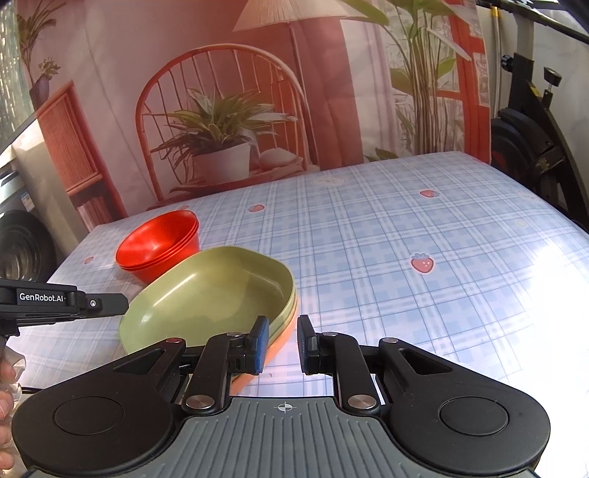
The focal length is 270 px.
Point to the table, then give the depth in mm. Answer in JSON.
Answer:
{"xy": [423, 235], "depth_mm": 291}

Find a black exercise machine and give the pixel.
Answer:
(534, 147)

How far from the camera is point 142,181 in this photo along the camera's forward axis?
64.9 centimetres

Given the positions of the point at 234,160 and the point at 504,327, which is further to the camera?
the point at 234,160

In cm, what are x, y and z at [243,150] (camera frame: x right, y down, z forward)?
(-9.2, -24.8, 61.0)

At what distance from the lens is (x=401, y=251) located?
0.921 feet

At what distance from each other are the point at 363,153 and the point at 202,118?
39.2cm

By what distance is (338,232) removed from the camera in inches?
13.25

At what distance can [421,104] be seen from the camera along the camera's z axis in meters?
0.522

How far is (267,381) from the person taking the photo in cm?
19.8

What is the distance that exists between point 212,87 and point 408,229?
0.504 m

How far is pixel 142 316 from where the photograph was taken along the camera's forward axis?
0.204 m

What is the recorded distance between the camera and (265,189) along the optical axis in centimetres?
50.8

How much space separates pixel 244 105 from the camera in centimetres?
54.3

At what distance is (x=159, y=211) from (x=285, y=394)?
516 millimetres

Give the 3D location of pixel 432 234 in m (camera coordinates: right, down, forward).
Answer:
(0.177, -0.026, 0.290)

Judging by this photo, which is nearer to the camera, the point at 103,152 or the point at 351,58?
the point at 351,58

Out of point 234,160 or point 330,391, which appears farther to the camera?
point 234,160

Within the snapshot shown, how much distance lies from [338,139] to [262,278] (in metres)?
0.502
